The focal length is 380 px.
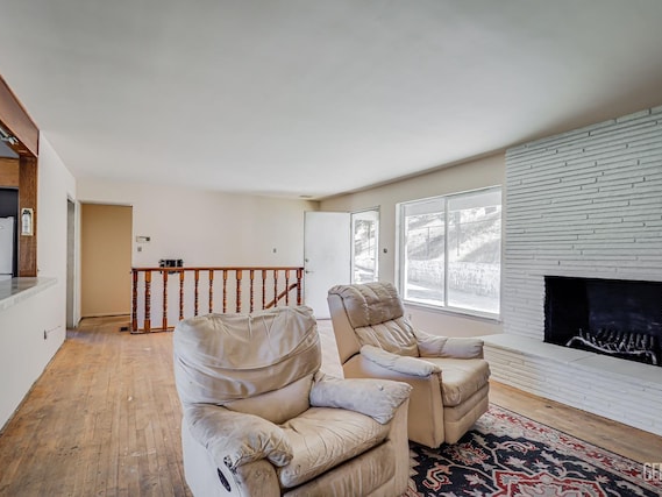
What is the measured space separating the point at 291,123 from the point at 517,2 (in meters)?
1.94

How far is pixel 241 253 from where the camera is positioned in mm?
7048

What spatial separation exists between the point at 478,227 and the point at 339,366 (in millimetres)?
2324

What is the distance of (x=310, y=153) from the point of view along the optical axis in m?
4.17

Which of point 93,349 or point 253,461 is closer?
point 253,461

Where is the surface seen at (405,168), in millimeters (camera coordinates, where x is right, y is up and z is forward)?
(950, 1031, 4893)

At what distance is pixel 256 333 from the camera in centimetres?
205

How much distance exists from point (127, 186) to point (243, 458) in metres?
5.85

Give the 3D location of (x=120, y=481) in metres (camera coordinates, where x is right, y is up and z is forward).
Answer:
(-1.15, -1.27, 2.02)

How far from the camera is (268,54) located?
212 cm

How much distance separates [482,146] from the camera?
12.9 ft

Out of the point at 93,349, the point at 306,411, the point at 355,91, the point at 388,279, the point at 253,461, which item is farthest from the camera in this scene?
the point at 388,279

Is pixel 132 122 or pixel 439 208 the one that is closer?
pixel 132 122

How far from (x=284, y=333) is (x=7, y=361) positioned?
7.11ft

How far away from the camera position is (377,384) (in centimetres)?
196

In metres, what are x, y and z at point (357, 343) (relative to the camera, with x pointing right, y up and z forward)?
(0.19, -0.69, 2.75)

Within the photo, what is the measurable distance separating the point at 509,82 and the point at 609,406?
8.26 feet

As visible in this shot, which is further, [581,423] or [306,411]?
[581,423]

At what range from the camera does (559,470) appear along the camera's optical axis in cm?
224

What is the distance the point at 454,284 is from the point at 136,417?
3.78 m

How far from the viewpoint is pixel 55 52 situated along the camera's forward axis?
2071mm

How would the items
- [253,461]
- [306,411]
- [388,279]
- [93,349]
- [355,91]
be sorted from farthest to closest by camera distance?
[388,279], [93,349], [355,91], [306,411], [253,461]

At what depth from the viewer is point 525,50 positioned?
2.09m
